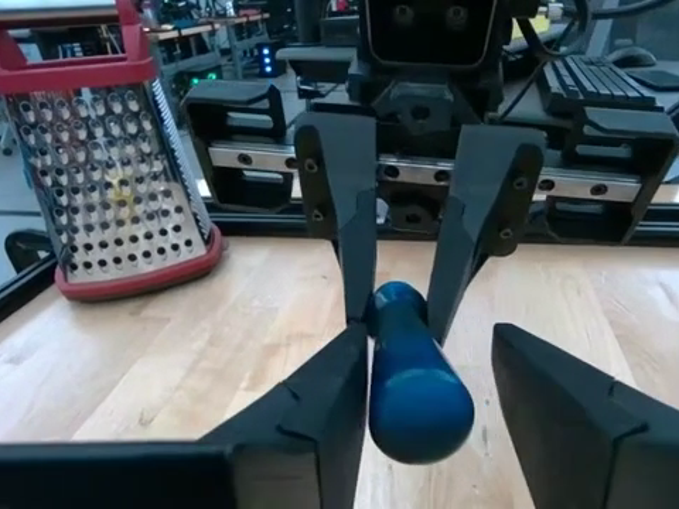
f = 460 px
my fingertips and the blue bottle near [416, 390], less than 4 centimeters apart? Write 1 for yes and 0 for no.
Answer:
1
